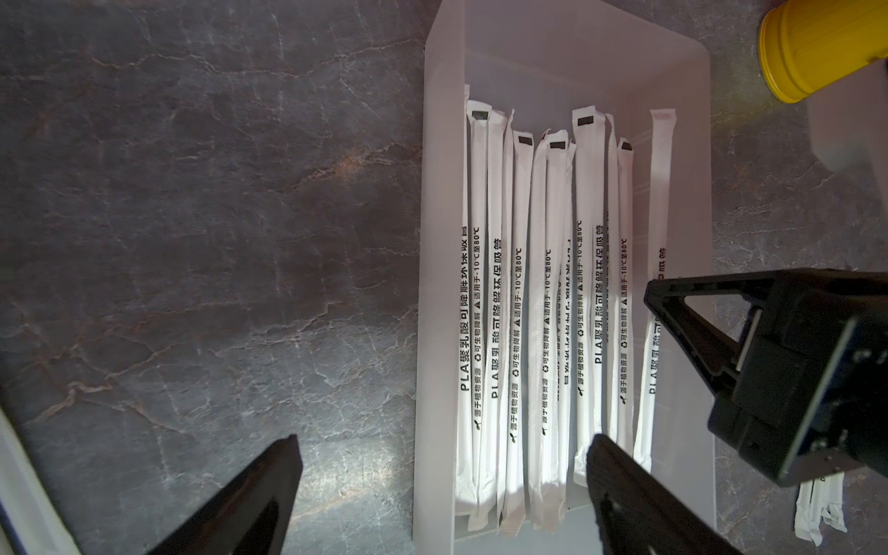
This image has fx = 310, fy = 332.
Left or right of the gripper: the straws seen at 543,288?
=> right
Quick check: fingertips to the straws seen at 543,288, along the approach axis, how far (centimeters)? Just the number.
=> 11.3
